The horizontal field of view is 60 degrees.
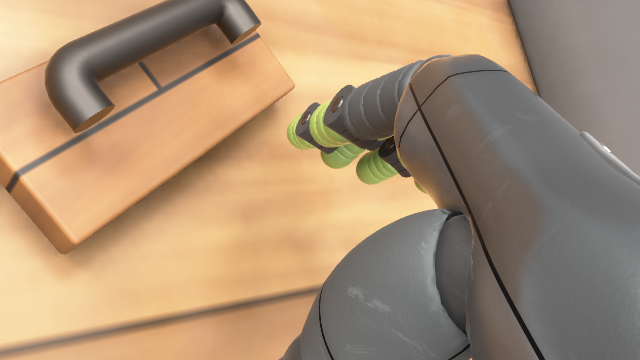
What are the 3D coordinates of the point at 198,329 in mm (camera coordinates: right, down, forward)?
(-49, 60, 225)

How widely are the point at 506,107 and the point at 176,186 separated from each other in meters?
0.16

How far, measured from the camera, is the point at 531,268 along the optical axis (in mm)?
81

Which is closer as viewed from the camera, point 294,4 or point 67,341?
point 67,341

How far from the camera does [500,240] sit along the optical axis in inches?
3.43

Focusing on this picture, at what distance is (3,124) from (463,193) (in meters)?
0.16

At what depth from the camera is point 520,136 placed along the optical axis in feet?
0.34

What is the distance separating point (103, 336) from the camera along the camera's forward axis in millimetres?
203

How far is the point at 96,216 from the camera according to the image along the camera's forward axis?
7.66 inches

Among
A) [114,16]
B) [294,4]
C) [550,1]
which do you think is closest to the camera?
[114,16]

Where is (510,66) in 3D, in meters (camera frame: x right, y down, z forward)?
(0.153, -0.091, 0.448)

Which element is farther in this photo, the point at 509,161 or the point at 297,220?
the point at 297,220

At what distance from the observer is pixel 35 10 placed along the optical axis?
22.5cm

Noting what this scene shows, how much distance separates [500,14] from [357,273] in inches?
16.43

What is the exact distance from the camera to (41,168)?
18.8cm

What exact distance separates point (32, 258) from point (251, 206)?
94 mm

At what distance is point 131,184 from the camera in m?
0.21

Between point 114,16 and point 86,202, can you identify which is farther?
point 114,16

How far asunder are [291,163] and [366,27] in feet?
0.40

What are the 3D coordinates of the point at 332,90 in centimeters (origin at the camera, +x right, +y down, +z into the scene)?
(0.7, -5.1, 31.5)

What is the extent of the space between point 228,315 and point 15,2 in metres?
0.15

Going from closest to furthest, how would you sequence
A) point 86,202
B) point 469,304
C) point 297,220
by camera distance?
point 469,304
point 86,202
point 297,220

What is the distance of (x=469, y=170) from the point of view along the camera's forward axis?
0.10 metres
